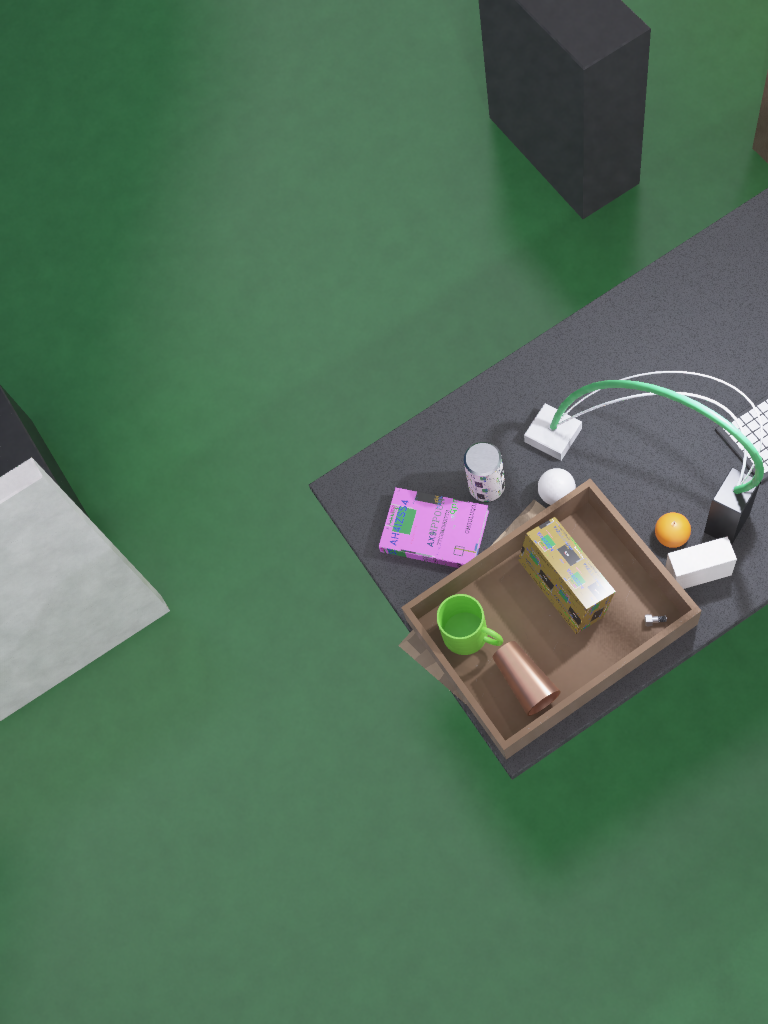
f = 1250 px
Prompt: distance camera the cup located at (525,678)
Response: Approximately 6.8 ft.

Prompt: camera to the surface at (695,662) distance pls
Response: Approximately 9.9 ft.

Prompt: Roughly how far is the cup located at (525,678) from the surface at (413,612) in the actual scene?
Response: Approximately 0.7 ft.

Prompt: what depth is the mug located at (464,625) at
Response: Approximately 7.1 ft.

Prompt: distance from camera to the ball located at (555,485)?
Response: Approximately 7.2 ft.

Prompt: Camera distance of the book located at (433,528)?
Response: Approximately 7.3 ft.

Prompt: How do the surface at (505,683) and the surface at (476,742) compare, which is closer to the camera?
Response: The surface at (505,683).

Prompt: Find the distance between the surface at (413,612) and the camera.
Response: Approximately 7.1 ft.

